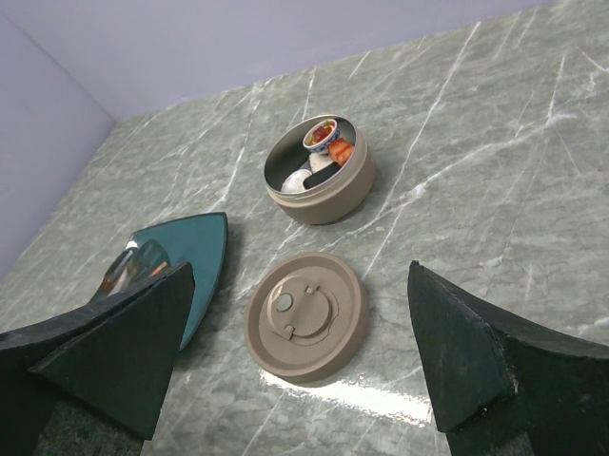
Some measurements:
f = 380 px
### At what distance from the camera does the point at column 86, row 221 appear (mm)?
~653 mm

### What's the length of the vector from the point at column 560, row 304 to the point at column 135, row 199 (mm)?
~594 mm

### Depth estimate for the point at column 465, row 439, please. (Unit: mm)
~92 mm

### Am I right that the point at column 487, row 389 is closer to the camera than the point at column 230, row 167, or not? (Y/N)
Y

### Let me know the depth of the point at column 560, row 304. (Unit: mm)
~256 mm

